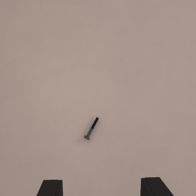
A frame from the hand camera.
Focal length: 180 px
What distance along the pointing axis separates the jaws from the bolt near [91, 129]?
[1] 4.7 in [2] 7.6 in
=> 1
